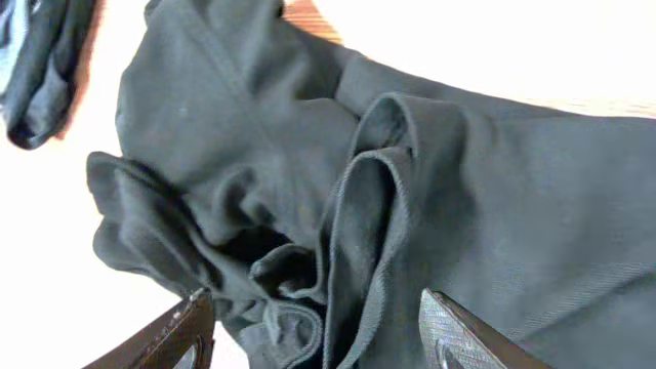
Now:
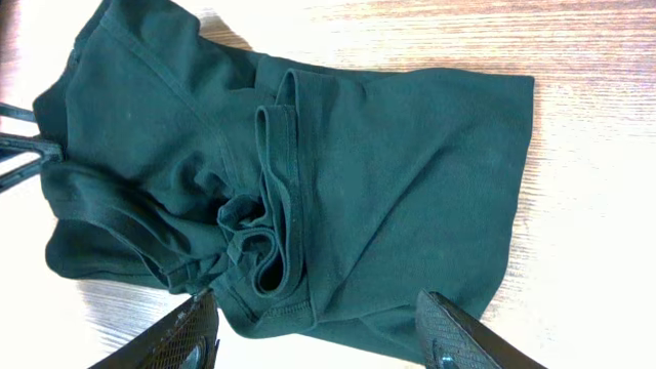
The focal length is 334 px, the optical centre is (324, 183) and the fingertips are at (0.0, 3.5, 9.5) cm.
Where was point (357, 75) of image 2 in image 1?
[488, 104]
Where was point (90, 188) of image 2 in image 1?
[128, 192]
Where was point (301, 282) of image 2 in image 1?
out of view
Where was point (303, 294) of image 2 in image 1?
out of view
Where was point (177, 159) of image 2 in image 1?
[227, 173]
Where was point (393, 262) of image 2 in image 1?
out of view
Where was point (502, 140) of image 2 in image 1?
out of view
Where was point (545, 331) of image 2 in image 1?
out of view
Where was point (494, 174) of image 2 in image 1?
out of view
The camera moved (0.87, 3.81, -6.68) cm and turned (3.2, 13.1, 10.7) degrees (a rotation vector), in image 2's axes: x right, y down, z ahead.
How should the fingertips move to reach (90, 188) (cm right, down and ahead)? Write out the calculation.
Same point in image 1: (128, 192)
Lens distortion: small
Corrected for the turn = (128, 192) rotated by (-3.2, -13.1, -10.7) degrees = (14, 266)
Disparity in y = 266 − 188 = 78 px
Pixels from centre = 266 − 183 = 83 px
Depth = (focal length × move down − pixels from centre × move ahead) / disparity = (334 × 3.81 − 83 × (-6.68)) / 78 = (1272.54 − (-554.44)) / 78 = 1826.98 / 78 = 23.4 cm
Right of the camera ≈ -16.7 cm
Down from the camera ≈ 0.3 cm
From the fingertips = (right, down, depth) − fingertips = (-16.7, 0.3, 23.4) − (0.0, 3.5, 9.5) = (-16.7, -3.2, 13.9) cm
Between the fingers? no
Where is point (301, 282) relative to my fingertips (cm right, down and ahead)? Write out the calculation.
Same point in image 1: out of view, so can't triangulate
Estimated depth ≈ 21.1 cm
Right of the camera = (x − centre x) × depth / focal length = (301 − 324) × 21.1 / 334 = -1.5 cm
Down from the camera = (y − centre y) × depth / focal length = (282 − 183) × 21.1 / 334 = 6.3 cm
From the fingertips = (right, down, depth) − fingertips = (-1.5, 6.3, 21.1) − (0.0, 3.5, 9.5) = (-1.5, 2.8, 11.6) cm
Between the fingers? no
